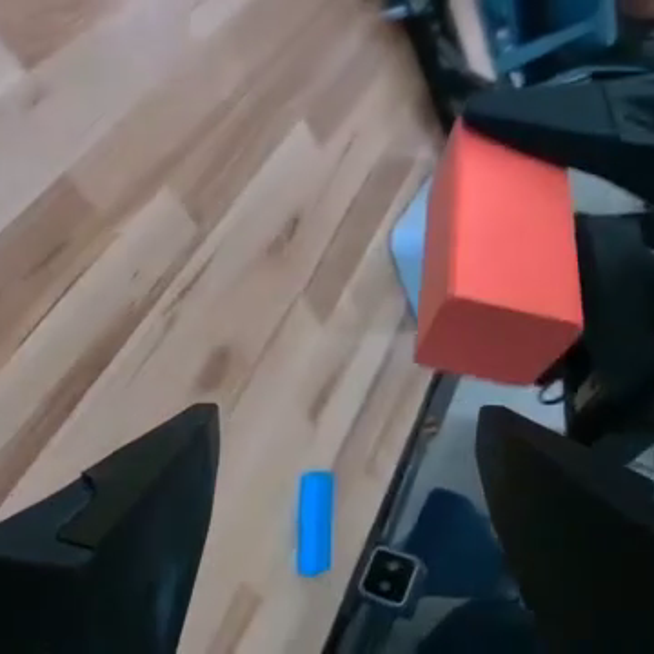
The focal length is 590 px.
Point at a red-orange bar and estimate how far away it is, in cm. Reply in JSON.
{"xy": [502, 317], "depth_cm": 13.5}
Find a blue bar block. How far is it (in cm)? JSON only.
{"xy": [315, 484], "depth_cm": 45.9}
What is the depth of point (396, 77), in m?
0.568
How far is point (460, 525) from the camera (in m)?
1.372
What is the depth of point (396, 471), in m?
0.580
